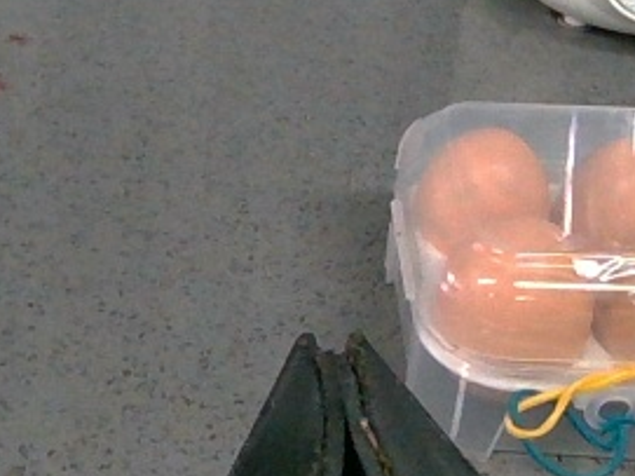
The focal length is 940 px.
[INFO] nearer to lens (the spot at x=481, y=284 / the spot at x=591, y=87): The spot at x=481, y=284
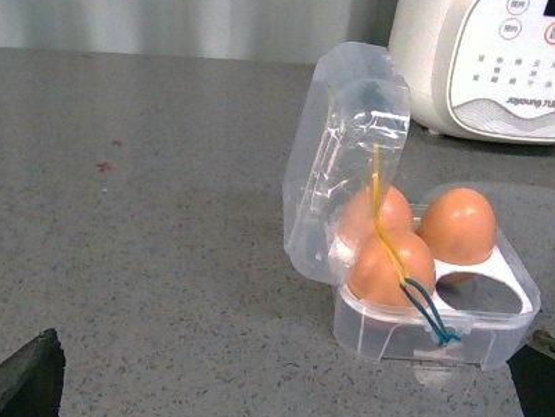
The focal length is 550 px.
[INFO] nearer to lens (the box @ x=385, y=334 / the spot at x=425, y=207): The box @ x=385, y=334
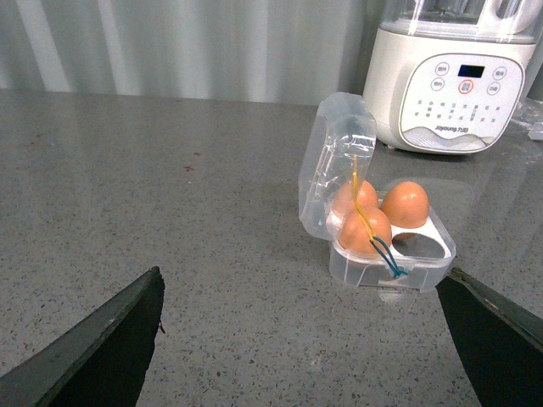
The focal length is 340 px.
[INFO] nearer to lens (the spot at x=266, y=358 / the spot at x=423, y=239): The spot at x=266, y=358
